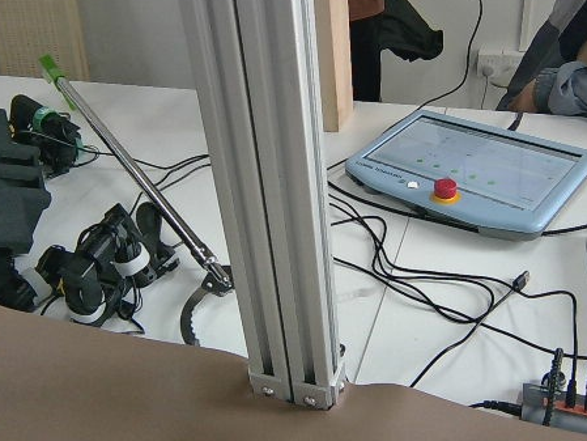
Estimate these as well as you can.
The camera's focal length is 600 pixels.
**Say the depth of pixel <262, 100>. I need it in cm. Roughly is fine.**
The depth is 31 cm.

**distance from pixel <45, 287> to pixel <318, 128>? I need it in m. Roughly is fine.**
Looks like 0.52 m.

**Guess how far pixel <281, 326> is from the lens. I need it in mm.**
The camera is 418 mm from pixel <281, 326>.

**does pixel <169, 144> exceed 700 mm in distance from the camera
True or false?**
true

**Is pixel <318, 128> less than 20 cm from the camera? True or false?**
false

